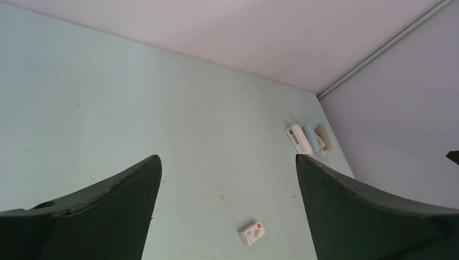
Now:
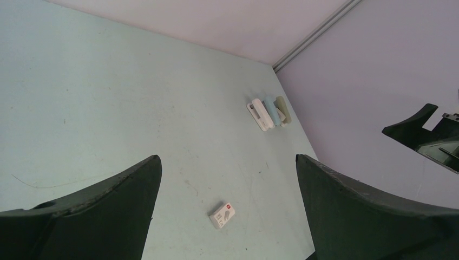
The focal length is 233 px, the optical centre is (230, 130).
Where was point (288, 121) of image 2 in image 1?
[329, 149]
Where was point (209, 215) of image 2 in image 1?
[240, 231]
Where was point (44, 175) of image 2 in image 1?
[107, 175]
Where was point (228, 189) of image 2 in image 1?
[260, 209]
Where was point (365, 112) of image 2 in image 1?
[417, 145]
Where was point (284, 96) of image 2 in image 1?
[326, 123]
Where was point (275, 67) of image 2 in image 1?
[319, 95]
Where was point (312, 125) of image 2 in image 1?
[355, 155]
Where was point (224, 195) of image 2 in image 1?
[256, 214]
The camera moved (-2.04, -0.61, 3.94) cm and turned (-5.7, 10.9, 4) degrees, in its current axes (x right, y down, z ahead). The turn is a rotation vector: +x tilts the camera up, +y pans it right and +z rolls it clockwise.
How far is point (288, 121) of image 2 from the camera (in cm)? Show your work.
Same point in image 1: (329, 149)
Lens distortion: small
Without the rotation = (329, 149) rotated by (5.7, -10.9, -4) degrees = (280, 120)
Parallax in x = 280 - 288 = -8 px, too small to triangulate
Depth ≈ 82.8 cm
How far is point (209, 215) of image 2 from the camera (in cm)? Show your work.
Same point in image 1: (240, 231)
Lens distortion: small
Without the rotation = (240, 231) rotated by (5.7, -10.9, -4) degrees = (202, 206)
Parallax in y = 206 - 215 = -9 px, too small to triangulate
Depth ≈ 48.8 cm
